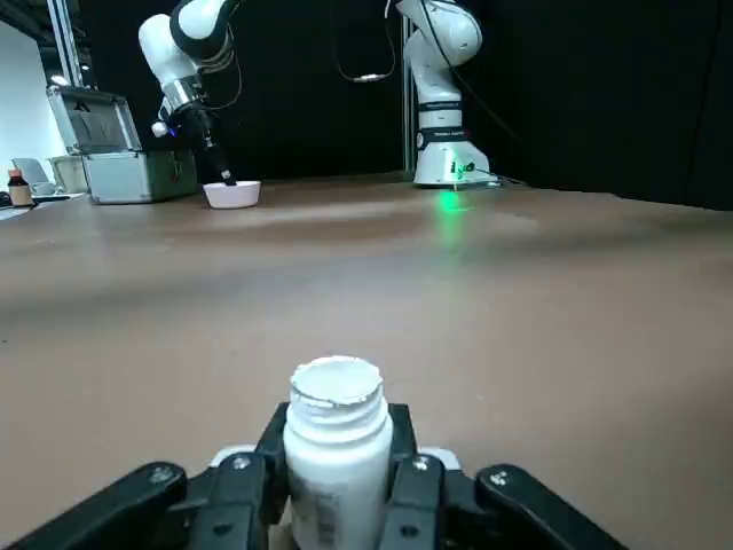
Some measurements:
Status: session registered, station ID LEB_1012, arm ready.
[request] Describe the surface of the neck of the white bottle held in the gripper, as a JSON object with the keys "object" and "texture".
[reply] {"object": "bottle neck", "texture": "ridged screw threads"}
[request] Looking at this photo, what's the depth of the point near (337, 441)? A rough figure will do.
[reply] 5 in
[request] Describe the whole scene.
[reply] A black gripper holds an open white bottle over a brown tabletop. Across the table are two white robot arms in front of a black backdrop, one of them reaching down to a white bowl. An open silver case and a small brown bottle sit to the left, and a green light reflects off the table.
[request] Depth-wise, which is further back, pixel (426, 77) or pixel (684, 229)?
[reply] pixel (426, 77)
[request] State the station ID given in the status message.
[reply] The station ID is LEB_1012.
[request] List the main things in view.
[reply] White bottle, black gripper, robot arms, white bowl, silver case, brown bottle, table
